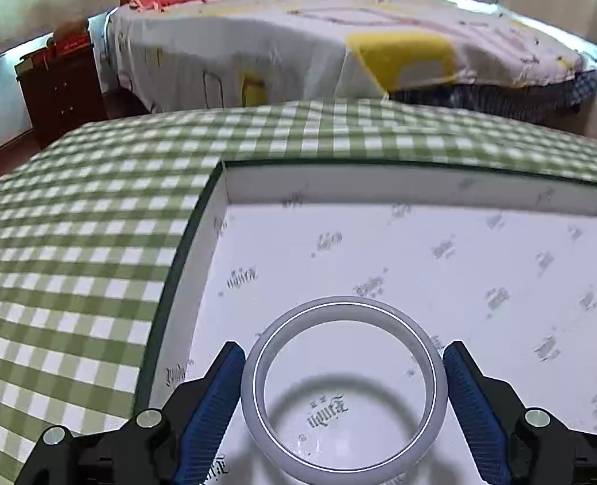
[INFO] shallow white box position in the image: x=459, y=245
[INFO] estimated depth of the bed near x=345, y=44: 40.3 centimeters
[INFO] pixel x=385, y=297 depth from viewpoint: 18.8 centimeters
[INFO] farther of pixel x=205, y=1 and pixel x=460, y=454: pixel x=205, y=1
